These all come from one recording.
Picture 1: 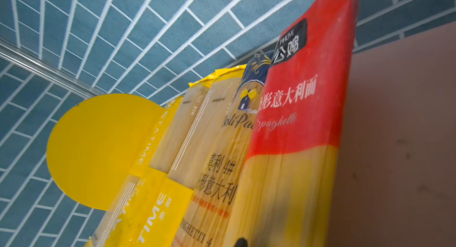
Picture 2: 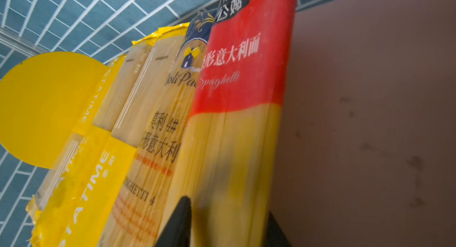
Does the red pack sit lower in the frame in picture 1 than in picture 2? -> yes
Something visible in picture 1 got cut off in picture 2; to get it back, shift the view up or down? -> up
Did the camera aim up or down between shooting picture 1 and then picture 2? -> down
